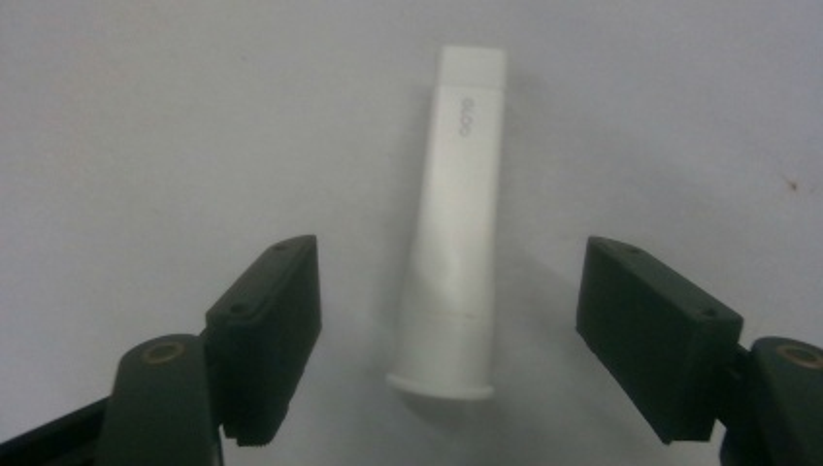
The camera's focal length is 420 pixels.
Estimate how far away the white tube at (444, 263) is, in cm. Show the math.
Physical size ≈ 8.8 cm
Endpoints: (439, 397), (454, 46)
Size in the image = √((454 − 439)² + (397 − 46)²) = 351 px
Distance = focal length × physical size ÷ size in the image = 420 × 8.8 ÷ 351 = 10.5 cm
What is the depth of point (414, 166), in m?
0.129
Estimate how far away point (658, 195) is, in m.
0.123
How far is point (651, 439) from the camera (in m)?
0.113
